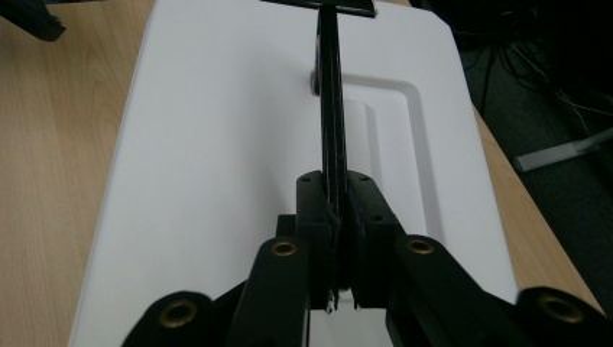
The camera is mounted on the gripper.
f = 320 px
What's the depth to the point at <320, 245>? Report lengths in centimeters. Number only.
7.6

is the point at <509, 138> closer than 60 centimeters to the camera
no

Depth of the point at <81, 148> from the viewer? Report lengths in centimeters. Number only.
31.5

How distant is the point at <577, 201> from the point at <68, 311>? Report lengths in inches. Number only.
66.3

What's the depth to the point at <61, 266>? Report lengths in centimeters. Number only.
27.4

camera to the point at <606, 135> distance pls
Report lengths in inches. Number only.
50.5

